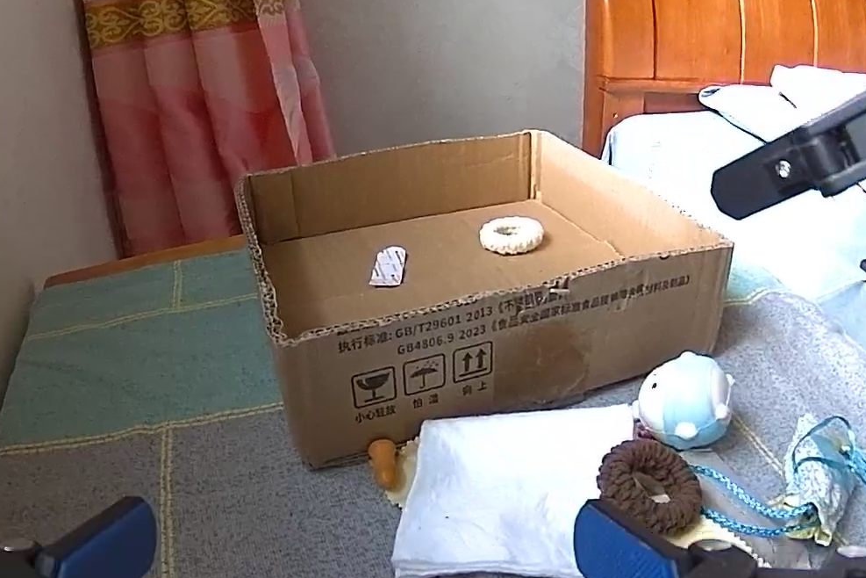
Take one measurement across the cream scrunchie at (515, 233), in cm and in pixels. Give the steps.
Real size ≈ 4.6 cm
Opposite edges: (479, 235), (543, 235)
Apparent size = 543 − 479 = 64 px
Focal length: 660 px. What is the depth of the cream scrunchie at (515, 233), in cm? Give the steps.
Depth = focal length × real size ÷ apparent size = 660 × 4.6 ÷ 64 = 47.4 cm
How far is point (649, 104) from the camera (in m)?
1.18
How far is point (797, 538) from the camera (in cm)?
23.2
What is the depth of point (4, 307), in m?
0.44
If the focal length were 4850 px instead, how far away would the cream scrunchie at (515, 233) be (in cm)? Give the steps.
Depth = focal length × real size ÷ apparent size = 4850 × 4.6 ÷ 64 = 348.6 cm
